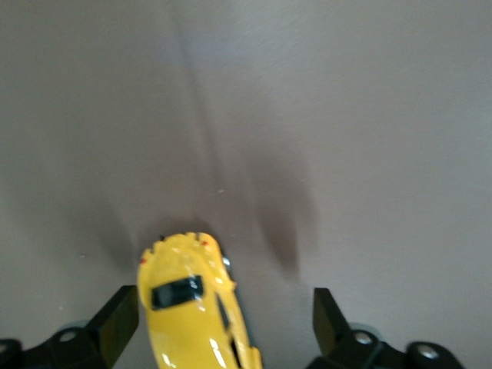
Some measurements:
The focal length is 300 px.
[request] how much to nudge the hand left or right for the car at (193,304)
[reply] 0.014 meters to the left.
